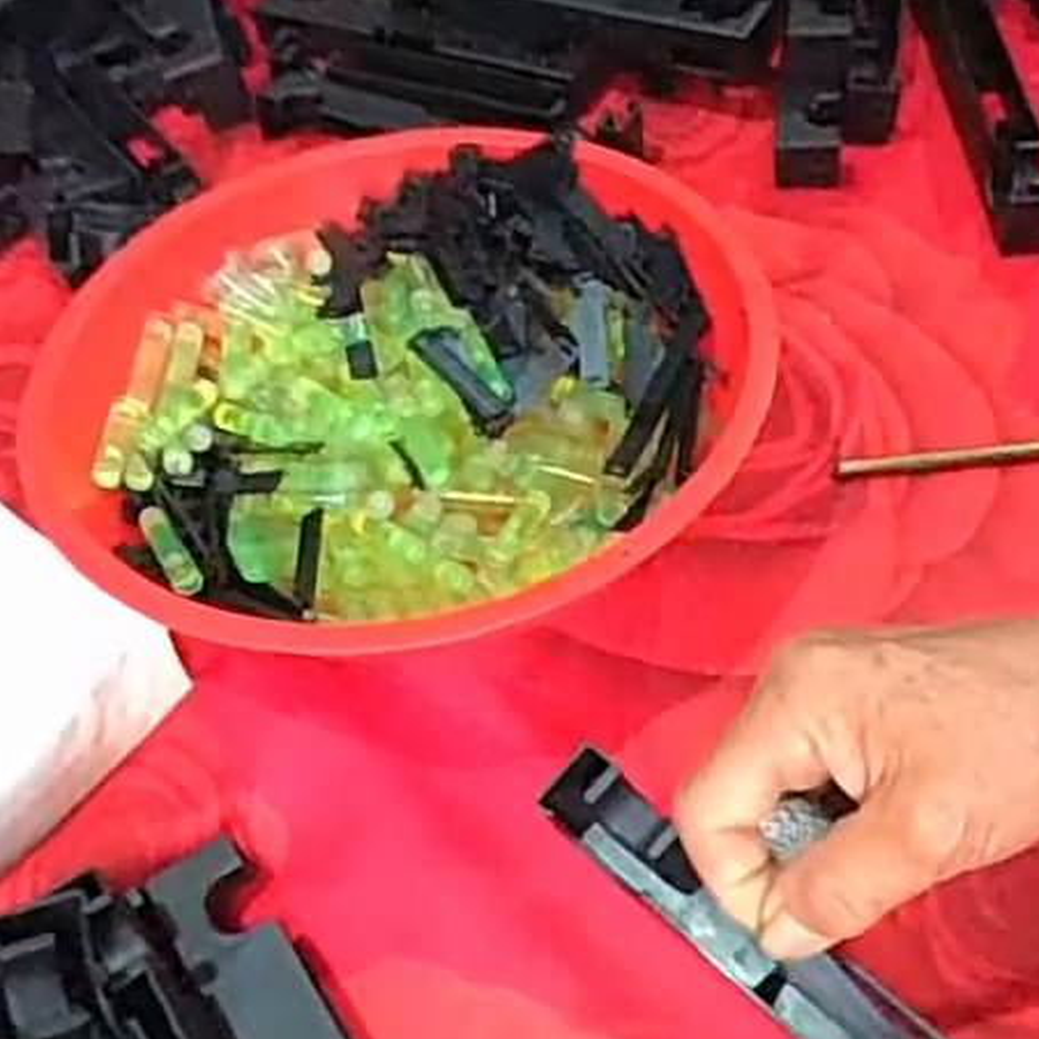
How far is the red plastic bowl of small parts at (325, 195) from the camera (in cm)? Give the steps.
Opposite edges: (15, 460), (781, 332)
Real size ≈ 27.7 cm
Apparent size = √((781 - 15)² + (460 - 332)²) = 777 px
Focal length ≈ 1290 px
Distance from the camera = focal length · real size / apparent size = 1290 · 27.7 / 777 = 46.0 cm
